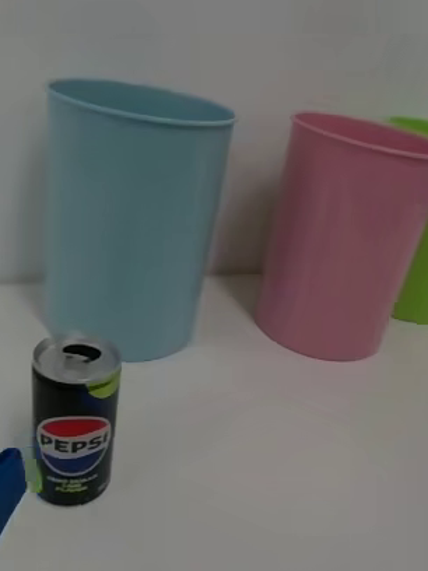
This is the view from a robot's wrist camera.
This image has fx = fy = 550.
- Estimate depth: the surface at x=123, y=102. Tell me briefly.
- Seen from the camera, the surface at x=123, y=102 lies at a depth of 55 cm.
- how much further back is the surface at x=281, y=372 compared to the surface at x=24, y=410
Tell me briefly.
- In this image, the surface at x=281, y=372 is behind the surface at x=24, y=410 by roughly 11 cm.
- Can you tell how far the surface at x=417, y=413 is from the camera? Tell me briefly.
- The distance between the lens and the surface at x=417, y=413 is 51 cm.
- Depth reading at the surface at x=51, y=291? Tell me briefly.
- The depth of the surface at x=51, y=291 is 52 cm.
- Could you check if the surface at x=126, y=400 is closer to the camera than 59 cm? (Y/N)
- Y
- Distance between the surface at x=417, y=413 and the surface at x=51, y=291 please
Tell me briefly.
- From the surface at x=417, y=413 to the surface at x=51, y=291 it is 36 cm.
